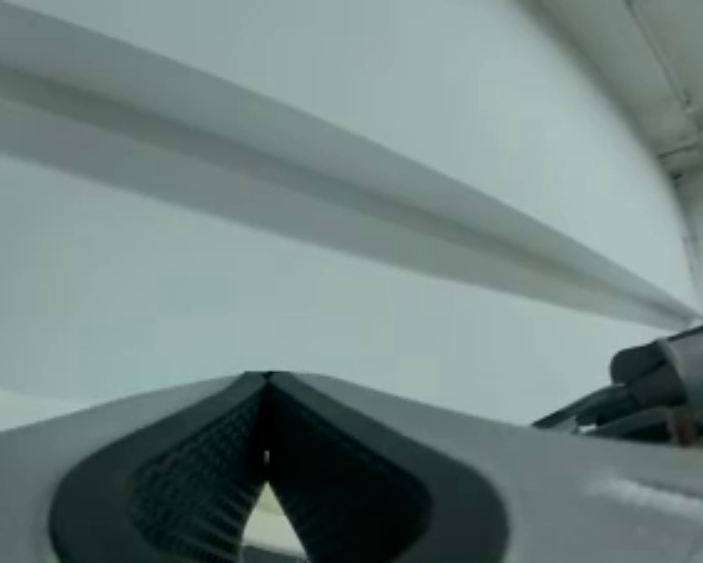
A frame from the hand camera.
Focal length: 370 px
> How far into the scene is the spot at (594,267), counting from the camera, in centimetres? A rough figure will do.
Depth: 143 centimetres.
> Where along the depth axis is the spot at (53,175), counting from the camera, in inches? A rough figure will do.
It's 17 inches away.
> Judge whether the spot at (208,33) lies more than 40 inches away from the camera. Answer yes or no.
No.
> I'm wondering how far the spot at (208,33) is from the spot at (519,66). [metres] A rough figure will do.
Somewhere around 1.23 metres.
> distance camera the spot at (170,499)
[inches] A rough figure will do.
The depth is 3 inches.
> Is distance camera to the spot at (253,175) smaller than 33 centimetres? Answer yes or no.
No.
